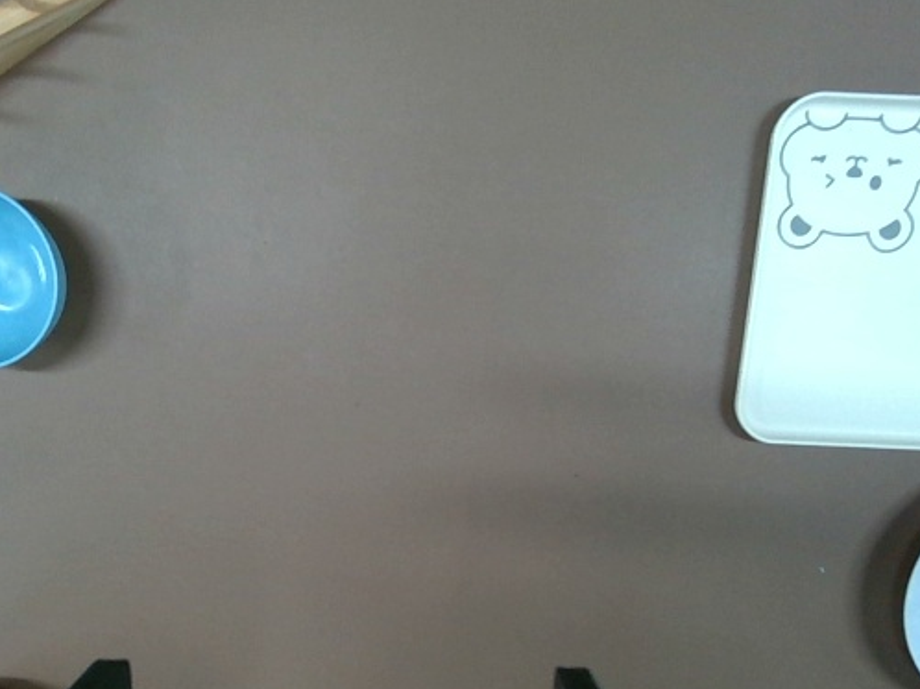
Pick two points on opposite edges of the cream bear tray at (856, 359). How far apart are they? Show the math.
Actual size: about 27.0 cm
Edge pixels: (853, 446), (867, 95)
Size in pixels = sqrt((867 - 853)^2 + (446 - 95)^2) = 351 px
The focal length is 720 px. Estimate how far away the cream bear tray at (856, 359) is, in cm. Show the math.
Distance from the camera = focal length * actual size / size in pixels = 720 * 27.0 / 351 = 55.4 cm
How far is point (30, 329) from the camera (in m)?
0.558
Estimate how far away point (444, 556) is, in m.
0.611
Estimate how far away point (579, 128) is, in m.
0.546
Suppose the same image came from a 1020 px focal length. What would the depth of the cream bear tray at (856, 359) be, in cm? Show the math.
Distance from the camera = focal length * actual size / size in pixels = 1020 * 27.0 / 351 = 78.5 cm
